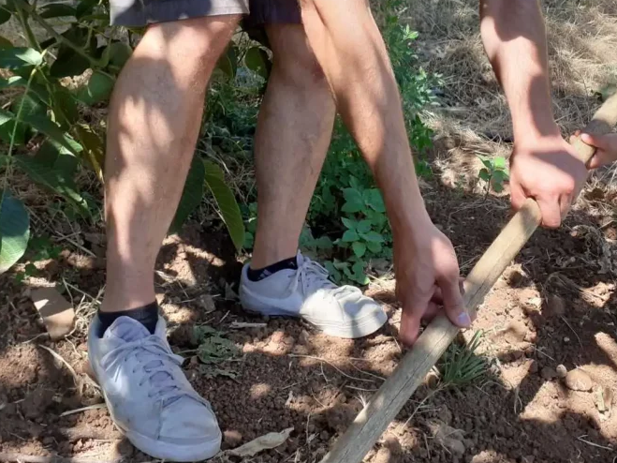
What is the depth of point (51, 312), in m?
2.020
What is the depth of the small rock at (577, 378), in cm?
223.2
